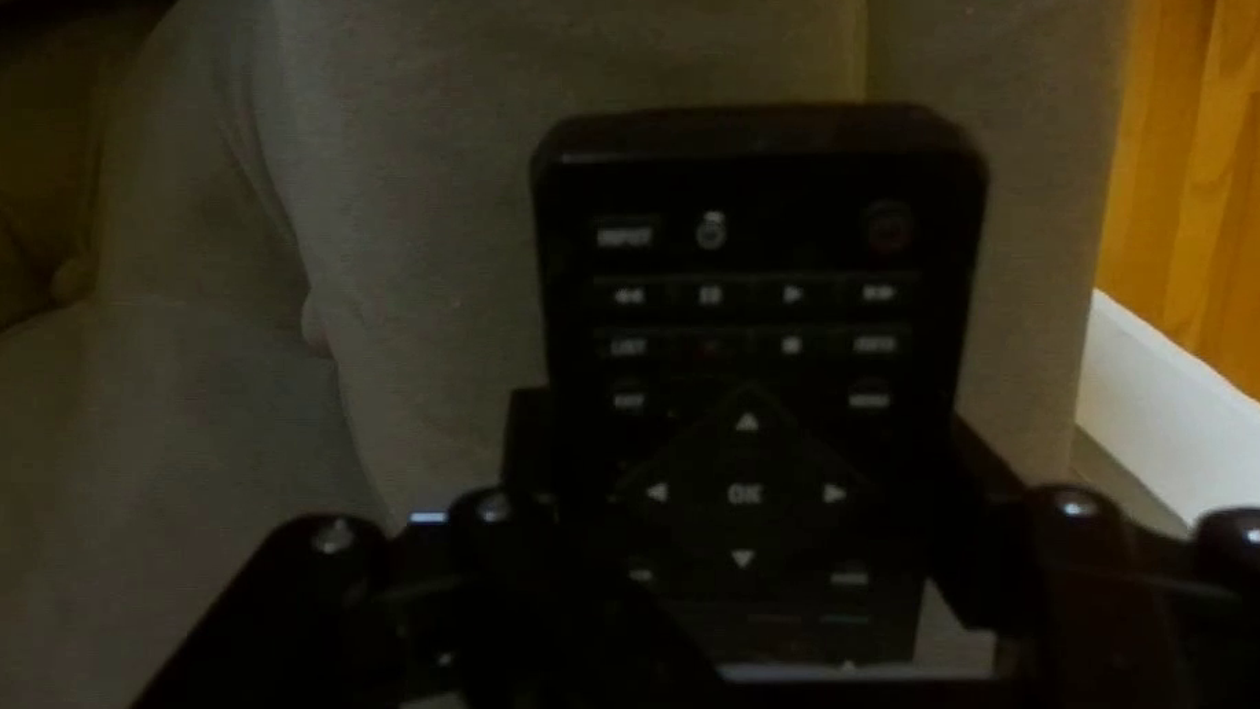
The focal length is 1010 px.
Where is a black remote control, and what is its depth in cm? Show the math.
Pixel: (761, 230)
Edge pixels: (551, 384), (954, 384)
Span in the image = 954 − 551 = 403 px
Physical span ≈ 5.4 cm
Depth = focal length × physical span ÷ span in the image = 1010 × 5.4 ÷ 403 = 13.5 cm
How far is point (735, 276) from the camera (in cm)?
12.7
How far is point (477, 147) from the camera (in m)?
0.154
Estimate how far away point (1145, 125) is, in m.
1.010
